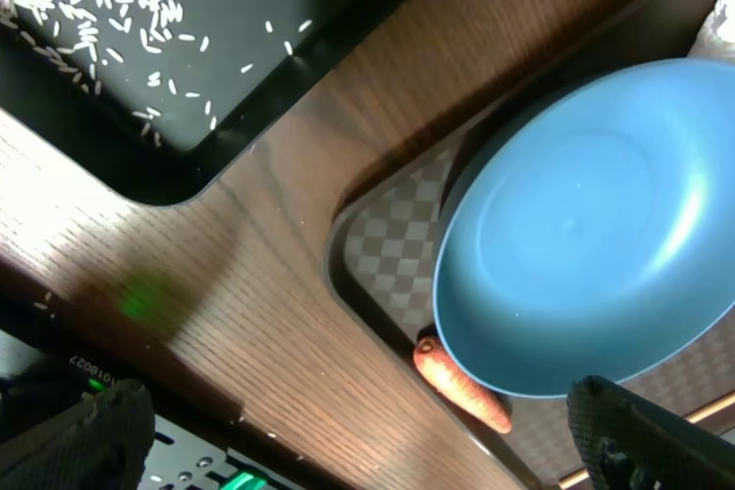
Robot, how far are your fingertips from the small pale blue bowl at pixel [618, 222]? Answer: 24.6cm, roughly.
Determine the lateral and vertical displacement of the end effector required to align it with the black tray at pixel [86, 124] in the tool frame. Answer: It's 11.3cm to the left and 3.7cm up in the gripper's frame.
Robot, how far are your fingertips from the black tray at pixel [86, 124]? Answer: 16.7cm, roughly.
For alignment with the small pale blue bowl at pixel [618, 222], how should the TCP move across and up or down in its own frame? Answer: It's 16.3cm to the right and 3.4cm down.
